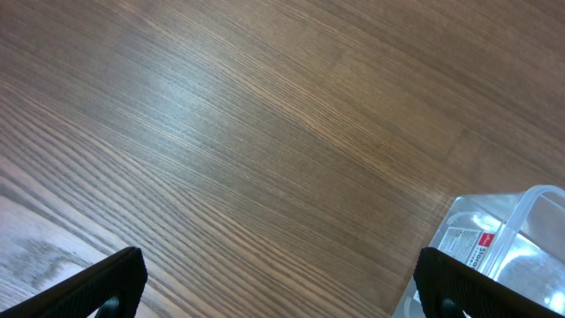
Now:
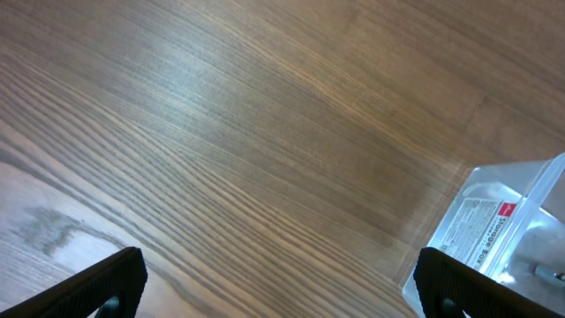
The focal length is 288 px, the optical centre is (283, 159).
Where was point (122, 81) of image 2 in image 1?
[118, 115]
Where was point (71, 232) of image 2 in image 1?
[61, 264]
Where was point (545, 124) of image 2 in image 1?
[520, 155]
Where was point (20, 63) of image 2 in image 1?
[21, 98]
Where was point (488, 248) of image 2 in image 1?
hidden
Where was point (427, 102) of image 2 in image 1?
[410, 135]
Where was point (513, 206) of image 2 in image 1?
[491, 236]
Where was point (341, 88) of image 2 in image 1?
[328, 122]
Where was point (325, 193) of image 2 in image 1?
[314, 222]
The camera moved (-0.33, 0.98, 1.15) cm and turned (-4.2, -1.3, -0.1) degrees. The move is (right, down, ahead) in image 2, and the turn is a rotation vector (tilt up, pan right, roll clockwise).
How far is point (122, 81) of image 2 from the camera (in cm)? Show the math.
Same point in image 1: (118, 115)
Lens distortion: small
Without the rotation = (118, 115) rotated by (4.2, 1.3, 0.1) degrees = (124, 94)
Shift in y = 94 − 81 = 13 px
Pixels from centre = 94 − 159 = -65 px
Depth = (focal length × move down − pixels from centre × move ahead) ÷ shift = (288 × 0.98 − (-65) × 1.15) ÷ 13 = (282.24 − (-74.75)) ÷ 13 = 356.99 ÷ 13 = 27.5 cm
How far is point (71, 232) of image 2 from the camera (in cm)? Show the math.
Same point in image 1: (61, 264)
Lens distortion: small
Without the rotation = (61, 264) rotated by (4.2, 1.3, 0.1) degrees = (76, 239)
Shift in y = 239 − 232 = 7 px, too small to triangulate
Estimated depth ≈ 27.2 cm
